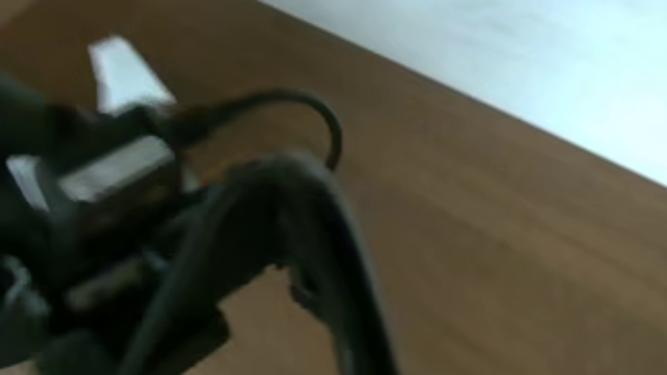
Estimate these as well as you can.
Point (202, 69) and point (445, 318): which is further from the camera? Point (202, 69).
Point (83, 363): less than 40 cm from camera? Yes.
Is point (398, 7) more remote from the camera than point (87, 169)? Yes.
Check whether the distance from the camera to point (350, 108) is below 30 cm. No.
